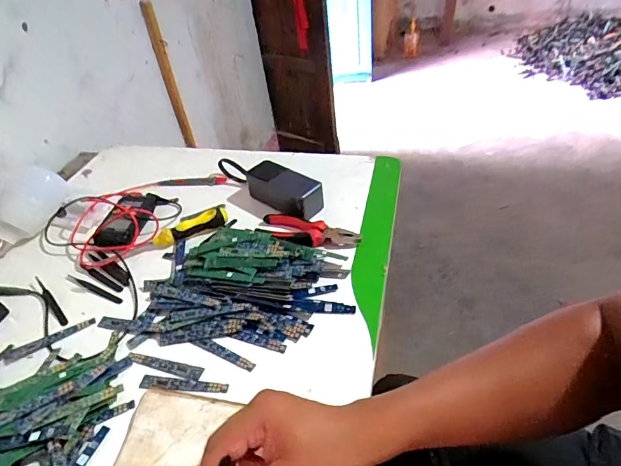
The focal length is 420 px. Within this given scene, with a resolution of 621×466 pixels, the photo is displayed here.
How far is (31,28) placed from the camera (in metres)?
0.81

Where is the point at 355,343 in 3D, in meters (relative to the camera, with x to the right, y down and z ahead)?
(0.052, 0.127, 0.487)

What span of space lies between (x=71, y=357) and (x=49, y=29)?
689 millimetres

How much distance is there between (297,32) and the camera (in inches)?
62.09

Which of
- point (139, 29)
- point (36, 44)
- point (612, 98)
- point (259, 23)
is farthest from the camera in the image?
point (612, 98)

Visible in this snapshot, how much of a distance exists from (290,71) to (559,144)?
4.188 feet

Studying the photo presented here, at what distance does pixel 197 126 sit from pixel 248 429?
4.338 feet

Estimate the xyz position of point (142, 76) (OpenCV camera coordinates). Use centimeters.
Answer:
(-44.6, -41.5, 112.4)

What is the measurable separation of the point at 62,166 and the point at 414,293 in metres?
1.02

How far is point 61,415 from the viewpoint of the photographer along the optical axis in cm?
43.1

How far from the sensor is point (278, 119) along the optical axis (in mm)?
2165

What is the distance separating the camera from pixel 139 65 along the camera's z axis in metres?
1.10

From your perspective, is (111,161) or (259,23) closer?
(111,161)

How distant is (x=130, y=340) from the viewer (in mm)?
516

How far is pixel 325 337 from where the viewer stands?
49.7 cm

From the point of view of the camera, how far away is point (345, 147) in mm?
2922

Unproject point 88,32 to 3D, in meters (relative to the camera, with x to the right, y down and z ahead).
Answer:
(-0.494, -0.446, 0.938)

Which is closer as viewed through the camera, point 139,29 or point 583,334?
point 583,334

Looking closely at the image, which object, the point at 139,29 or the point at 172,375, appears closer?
the point at 172,375

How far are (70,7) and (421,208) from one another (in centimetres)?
131.5

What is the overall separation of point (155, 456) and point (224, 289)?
0.20m

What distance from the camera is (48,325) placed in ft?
1.78

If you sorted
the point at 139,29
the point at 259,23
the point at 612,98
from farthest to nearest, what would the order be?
the point at 612,98 > the point at 259,23 > the point at 139,29
